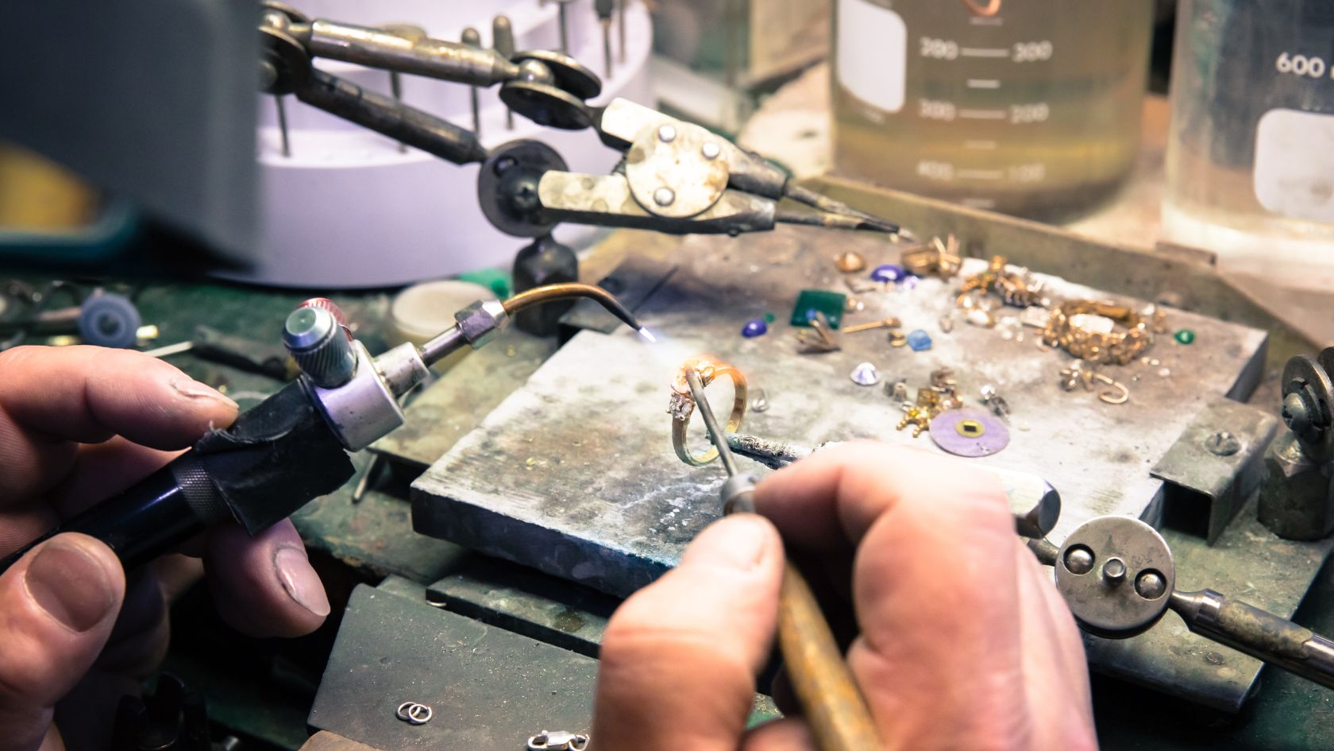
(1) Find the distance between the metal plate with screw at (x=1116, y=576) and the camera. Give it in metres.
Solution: The camera is 0.421m from the metal plate with screw at (x=1116, y=576).
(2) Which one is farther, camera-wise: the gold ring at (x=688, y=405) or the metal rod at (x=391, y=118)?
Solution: Looks like the metal rod.
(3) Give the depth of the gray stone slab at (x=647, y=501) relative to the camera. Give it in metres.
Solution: Close to 0.469m.
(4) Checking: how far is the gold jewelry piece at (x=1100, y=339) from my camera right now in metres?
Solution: Approximately 0.515m.
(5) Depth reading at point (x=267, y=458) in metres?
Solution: It's roughly 0.423m from the lens.
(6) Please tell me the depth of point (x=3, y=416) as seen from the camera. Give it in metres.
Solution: That's 0.454m.
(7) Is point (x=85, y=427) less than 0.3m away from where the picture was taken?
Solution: no
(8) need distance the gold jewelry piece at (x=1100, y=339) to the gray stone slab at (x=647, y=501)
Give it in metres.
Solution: Roughly 0.133m in a straight line.
